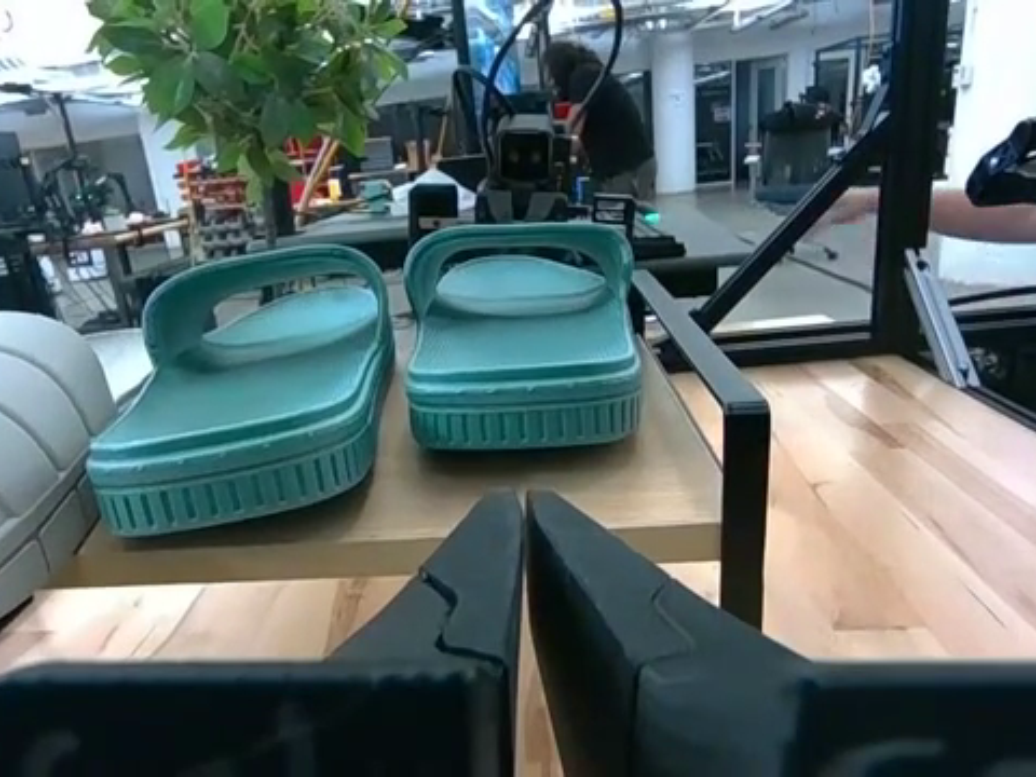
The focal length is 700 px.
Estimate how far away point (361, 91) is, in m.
0.592
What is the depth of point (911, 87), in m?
0.631
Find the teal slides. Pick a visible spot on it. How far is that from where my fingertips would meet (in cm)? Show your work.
Where the fingertips would meet: at (522, 517), depth ≈ 11.0 cm
Teal slides: at (521, 324), depth ≈ 29.2 cm
Forward = object depth - fingertip depth = 29.2 - 11.0 = 18.2 cm
Right of the fingertips ≈ 1.6 cm
Down from the fingertips ≈ -4.8 cm
Straight-line distance = √(forward² + right² + down²) = √(18.2² + 1.6² + (-4.8)²) = 18.9 cm
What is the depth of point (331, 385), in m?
0.240
